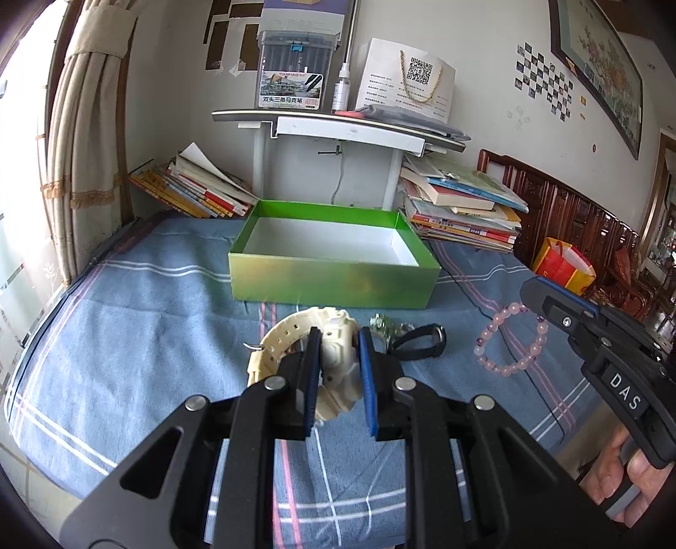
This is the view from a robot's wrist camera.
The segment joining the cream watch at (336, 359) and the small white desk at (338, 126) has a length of thirty-six centimetres.
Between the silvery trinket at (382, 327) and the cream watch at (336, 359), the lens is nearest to the cream watch.
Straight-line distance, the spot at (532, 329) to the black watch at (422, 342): twenty-three centimetres.
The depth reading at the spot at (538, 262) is seventy-seven centimetres.
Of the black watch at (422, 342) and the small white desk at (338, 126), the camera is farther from the small white desk.
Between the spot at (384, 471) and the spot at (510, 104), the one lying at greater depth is the spot at (510, 104).
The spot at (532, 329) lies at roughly thirty-five centimetres from the camera.
